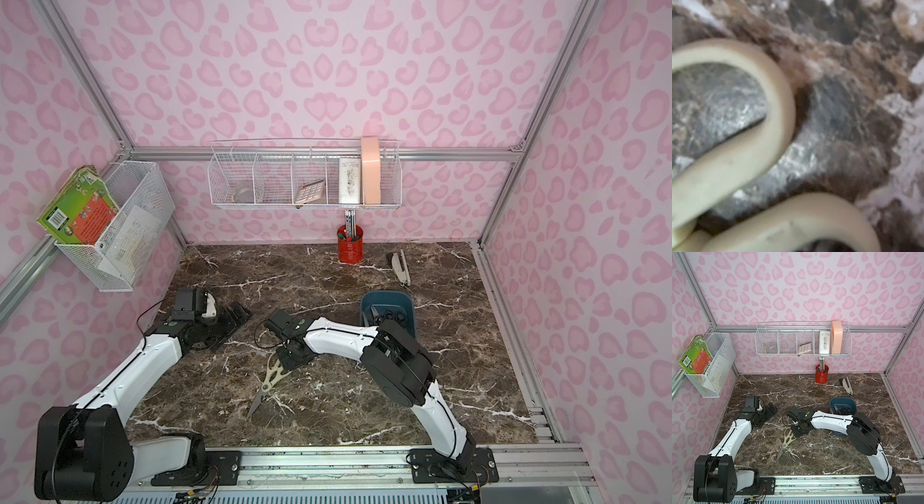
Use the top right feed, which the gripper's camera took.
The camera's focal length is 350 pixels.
The camera's distance to the shears at pixel (676, 235) comes out to 11.1 centimetres.
The camera's distance to point (871, 108) comes out to 9.0 centimetres.
Compared with point (782, 75), point (711, 225) is farther from the lens by 2.5 centimetres.
The camera is separated from point (865, 49) by 8.6 centimetres.
From point (865, 49) to the shears at pixel (676, 235) it is 7.2 centimetres.
The estimated depth of point (802, 213) from the camera is 9.6 centimetres.
